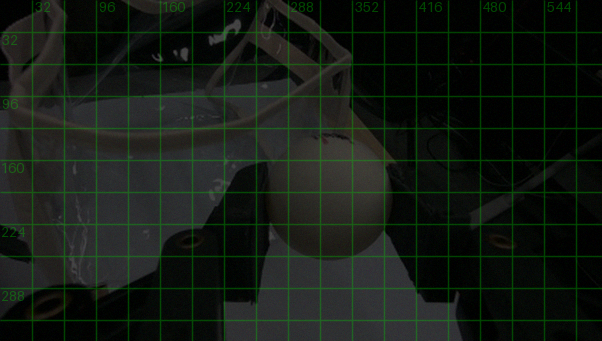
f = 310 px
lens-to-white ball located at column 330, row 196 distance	7.7 centimetres
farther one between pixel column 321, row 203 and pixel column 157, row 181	Pixel column 157, row 181
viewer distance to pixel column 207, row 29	33.9 centimetres
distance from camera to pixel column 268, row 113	16.5 centimetres
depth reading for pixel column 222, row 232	7.0 centimetres
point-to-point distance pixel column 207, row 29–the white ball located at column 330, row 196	32.7 centimetres
